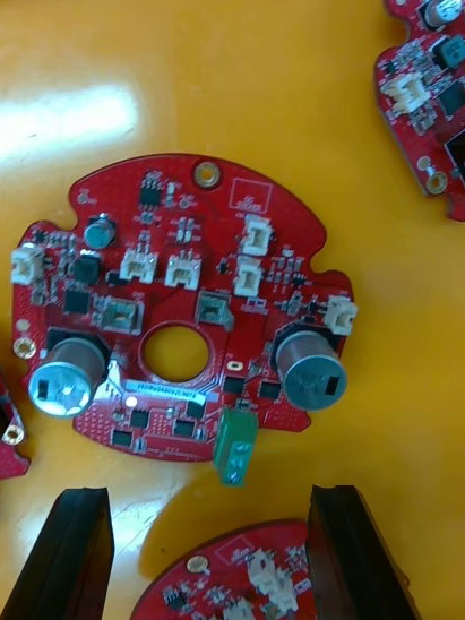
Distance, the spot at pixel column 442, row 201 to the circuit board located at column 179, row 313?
8.2 cm

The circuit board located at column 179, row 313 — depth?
12.0 cm

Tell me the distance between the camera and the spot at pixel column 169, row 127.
11.6 cm

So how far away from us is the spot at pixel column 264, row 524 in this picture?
13.2 cm

